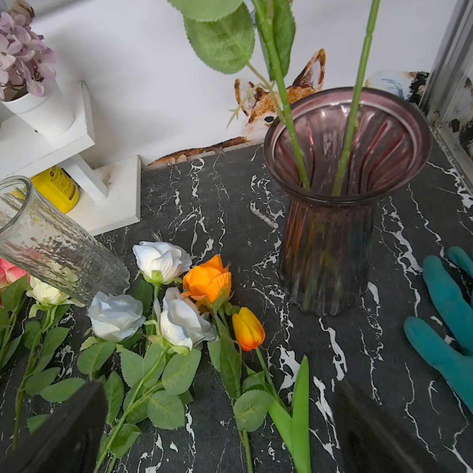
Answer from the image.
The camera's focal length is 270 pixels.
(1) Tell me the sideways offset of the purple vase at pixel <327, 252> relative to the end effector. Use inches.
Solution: Probably 3.5in to the right.
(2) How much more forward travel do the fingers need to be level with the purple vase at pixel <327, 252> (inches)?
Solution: 5.4in or so.
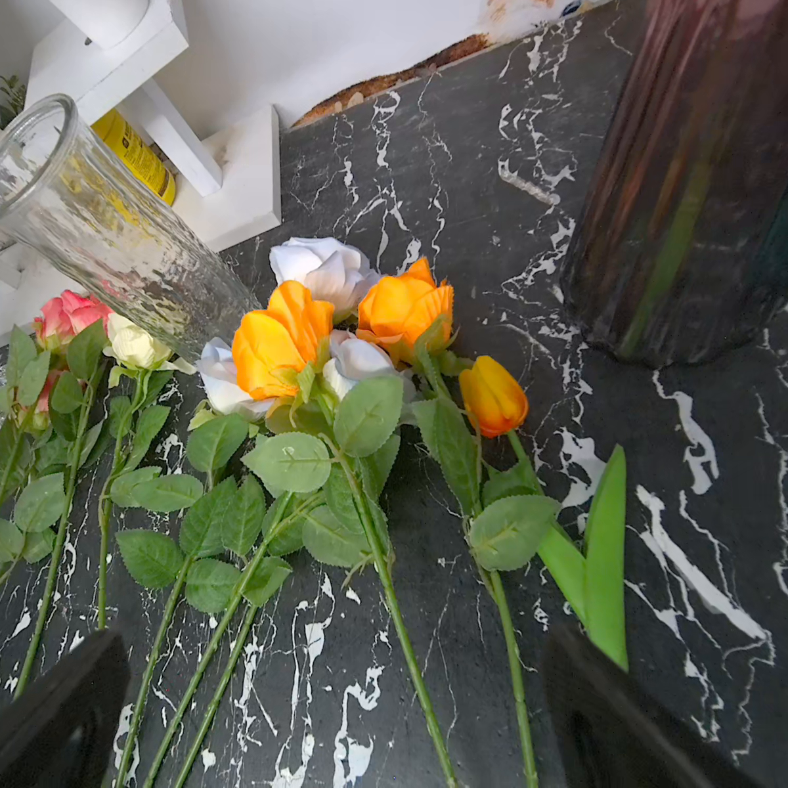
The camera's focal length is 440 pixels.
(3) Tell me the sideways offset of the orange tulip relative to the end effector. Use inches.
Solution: Probably 3.5in to the right.
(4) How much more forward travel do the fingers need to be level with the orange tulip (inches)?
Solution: 6.5in or so.
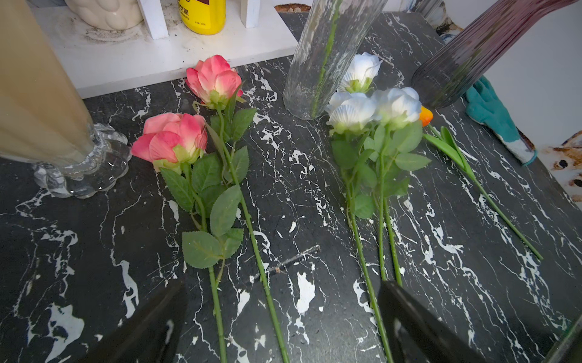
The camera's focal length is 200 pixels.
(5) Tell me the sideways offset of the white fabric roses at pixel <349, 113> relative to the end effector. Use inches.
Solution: Probably 3.8in to the right.
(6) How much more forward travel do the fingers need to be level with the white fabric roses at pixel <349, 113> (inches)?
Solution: 9.9in or so.
